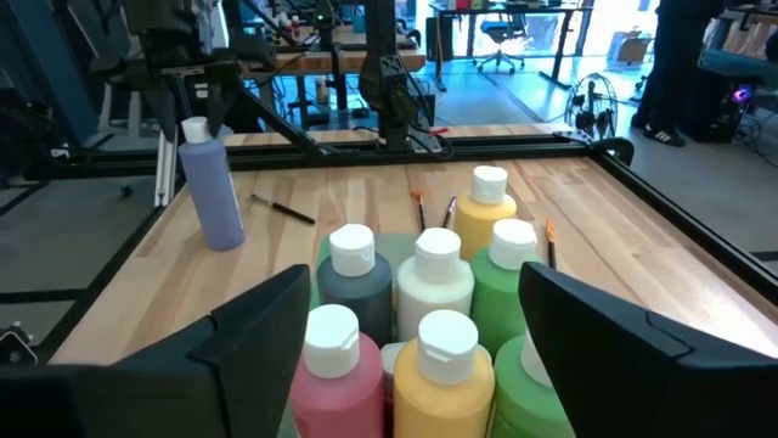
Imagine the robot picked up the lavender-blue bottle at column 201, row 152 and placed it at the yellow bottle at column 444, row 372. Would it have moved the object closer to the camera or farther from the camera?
closer
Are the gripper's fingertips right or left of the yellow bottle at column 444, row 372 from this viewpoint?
left
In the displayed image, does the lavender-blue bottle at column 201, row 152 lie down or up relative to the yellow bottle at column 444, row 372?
up
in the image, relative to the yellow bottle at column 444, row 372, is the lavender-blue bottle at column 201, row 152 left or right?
left
